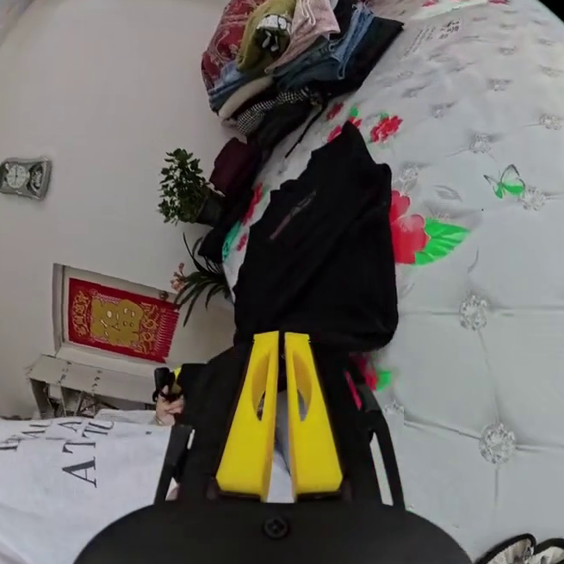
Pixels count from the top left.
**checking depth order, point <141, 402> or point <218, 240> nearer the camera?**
Point <218, 240>

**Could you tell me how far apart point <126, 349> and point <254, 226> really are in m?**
Approximately 2.06 m

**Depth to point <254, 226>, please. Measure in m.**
Approximately 0.80 m

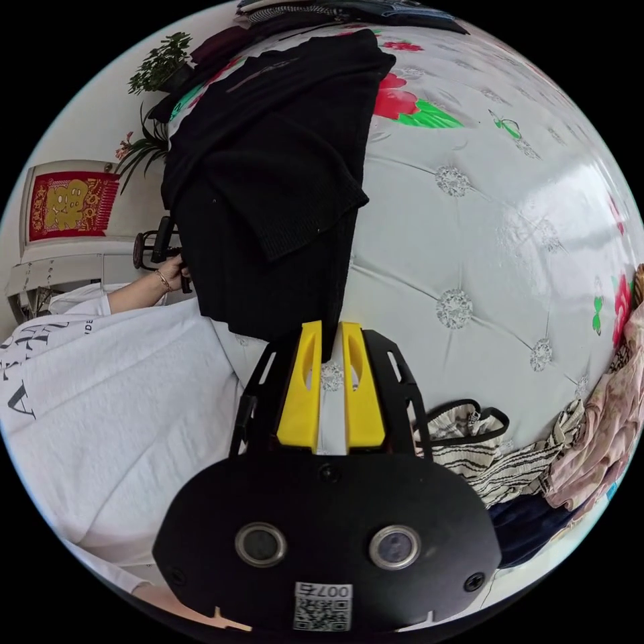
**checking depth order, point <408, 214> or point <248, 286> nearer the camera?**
Point <408, 214>

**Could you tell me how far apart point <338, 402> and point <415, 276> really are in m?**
Approximately 0.15 m

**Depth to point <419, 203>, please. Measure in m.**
Approximately 0.13 m

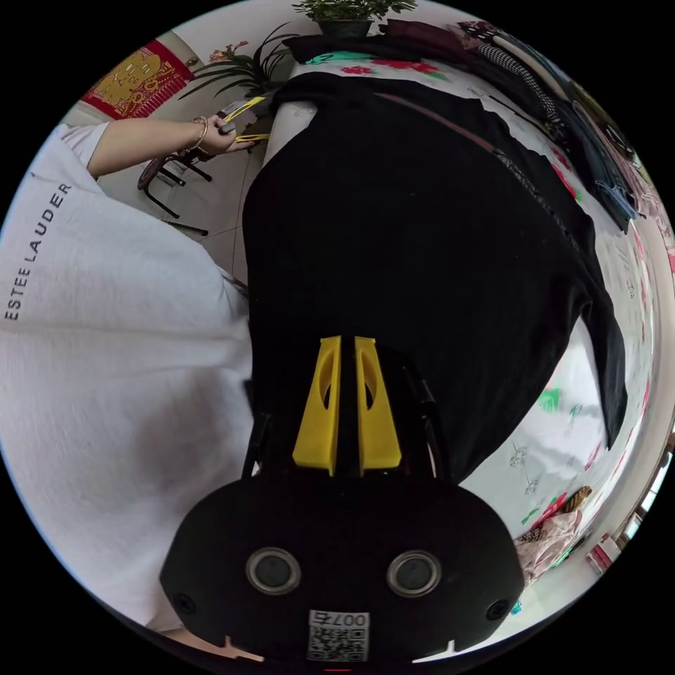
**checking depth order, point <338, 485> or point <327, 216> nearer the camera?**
Point <338, 485>

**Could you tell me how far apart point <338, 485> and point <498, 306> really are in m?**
Approximately 0.23 m

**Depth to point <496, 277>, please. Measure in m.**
Approximately 0.17 m

